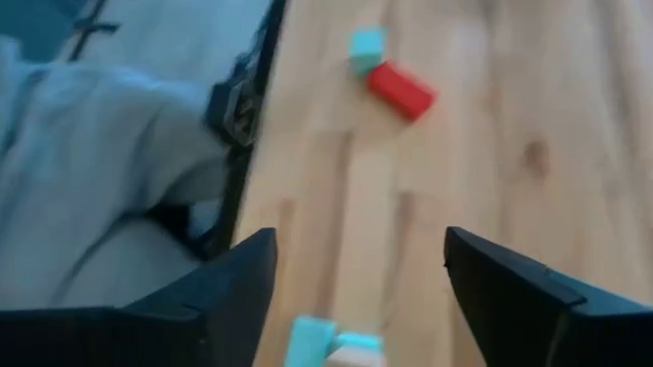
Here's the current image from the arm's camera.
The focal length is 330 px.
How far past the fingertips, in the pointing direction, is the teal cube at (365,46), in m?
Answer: The teal cube at (365,46): 0.235m.
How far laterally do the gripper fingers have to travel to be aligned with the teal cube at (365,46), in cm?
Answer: Approximately 1.9cm right.
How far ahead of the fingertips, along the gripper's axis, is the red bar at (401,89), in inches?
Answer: 8.6in ahead.
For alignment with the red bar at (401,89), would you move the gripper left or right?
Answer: Right, no doubt.
